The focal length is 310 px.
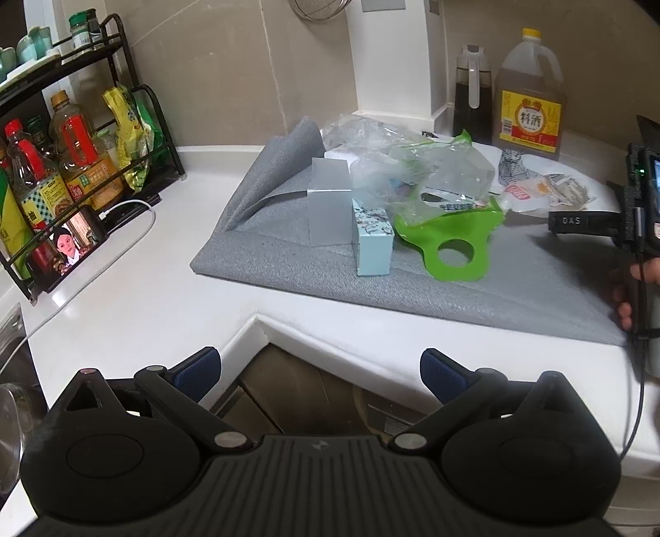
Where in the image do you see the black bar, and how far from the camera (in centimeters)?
(578, 221), 22.4 centimeters

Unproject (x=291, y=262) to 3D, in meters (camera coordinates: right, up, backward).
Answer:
(-0.032, 0.013, -0.291)

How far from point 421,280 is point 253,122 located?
350mm

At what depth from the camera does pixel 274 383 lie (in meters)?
0.355

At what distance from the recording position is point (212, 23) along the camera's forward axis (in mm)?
317

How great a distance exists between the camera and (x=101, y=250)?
0.424 meters

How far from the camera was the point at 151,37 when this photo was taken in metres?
0.375

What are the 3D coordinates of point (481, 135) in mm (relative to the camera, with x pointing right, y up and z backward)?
(299, 269, -488)

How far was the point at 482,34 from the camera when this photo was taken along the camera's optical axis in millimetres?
408

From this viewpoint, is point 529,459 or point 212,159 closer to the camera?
point 529,459

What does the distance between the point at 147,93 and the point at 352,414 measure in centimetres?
66.8

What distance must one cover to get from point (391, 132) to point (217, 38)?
0.298 m

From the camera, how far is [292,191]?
0.379 meters

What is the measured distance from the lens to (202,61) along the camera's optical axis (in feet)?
1.235

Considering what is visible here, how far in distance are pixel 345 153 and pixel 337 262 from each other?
18.5cm

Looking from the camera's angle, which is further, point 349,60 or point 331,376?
point 349,60

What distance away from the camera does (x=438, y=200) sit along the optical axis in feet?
0.931

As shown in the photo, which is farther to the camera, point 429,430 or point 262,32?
point 262,32
